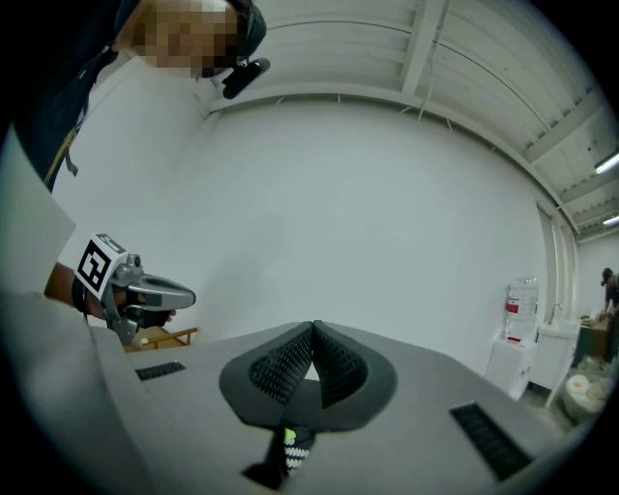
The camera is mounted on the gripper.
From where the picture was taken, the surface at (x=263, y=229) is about 86.4 centimeters away.
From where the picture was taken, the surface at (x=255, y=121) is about 111.4 centimeters away.
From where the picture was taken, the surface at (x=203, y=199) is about 98.0 centimeters away.
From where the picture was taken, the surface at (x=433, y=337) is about 62.2 centimeters away.
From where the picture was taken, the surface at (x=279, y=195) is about 90.1 centimeters away.
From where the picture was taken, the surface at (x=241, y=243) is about 86.2 centimeters away.
